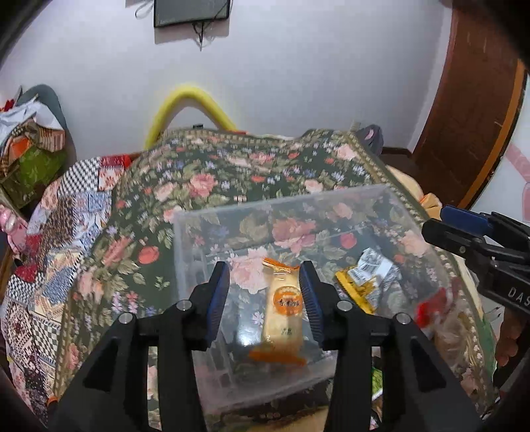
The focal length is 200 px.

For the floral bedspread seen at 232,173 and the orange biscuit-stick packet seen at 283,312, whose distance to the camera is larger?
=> floral bedspread
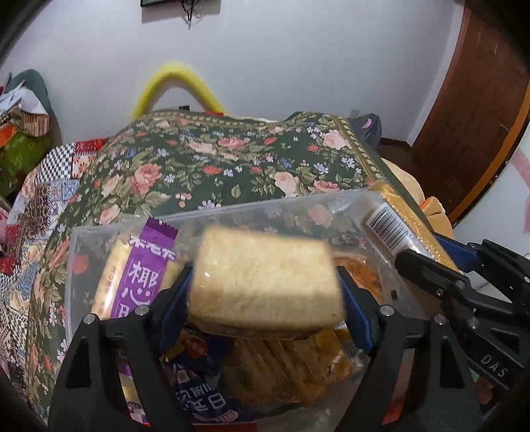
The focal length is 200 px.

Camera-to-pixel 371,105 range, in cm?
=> 130.4
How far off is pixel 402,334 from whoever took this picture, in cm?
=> 5.3
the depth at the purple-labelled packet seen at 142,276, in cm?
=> 8.9
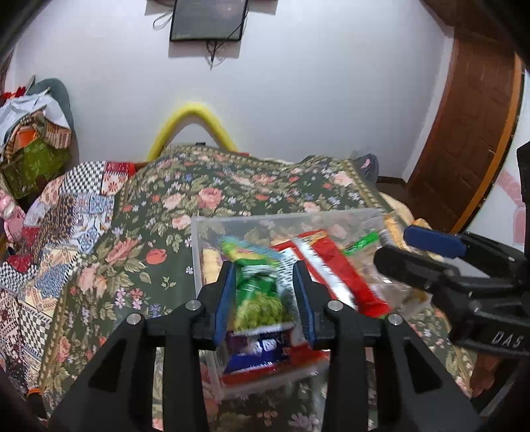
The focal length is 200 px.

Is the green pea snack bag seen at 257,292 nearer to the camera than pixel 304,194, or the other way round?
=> green pea snack bag seen at 257,292
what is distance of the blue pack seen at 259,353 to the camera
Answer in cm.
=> 13.8
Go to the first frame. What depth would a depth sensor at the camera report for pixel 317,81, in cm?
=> 111.3
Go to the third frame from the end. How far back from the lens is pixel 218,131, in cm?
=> 56.0
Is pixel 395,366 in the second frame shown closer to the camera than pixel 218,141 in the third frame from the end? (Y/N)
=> Y
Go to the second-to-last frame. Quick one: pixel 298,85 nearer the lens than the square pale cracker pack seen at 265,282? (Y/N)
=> N
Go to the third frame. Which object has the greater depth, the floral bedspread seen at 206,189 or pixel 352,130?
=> pixel 352,130
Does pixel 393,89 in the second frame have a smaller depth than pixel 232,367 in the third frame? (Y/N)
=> N
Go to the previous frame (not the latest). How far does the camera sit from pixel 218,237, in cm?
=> 9.5
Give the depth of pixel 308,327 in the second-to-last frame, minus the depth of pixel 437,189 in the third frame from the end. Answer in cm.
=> -136.3
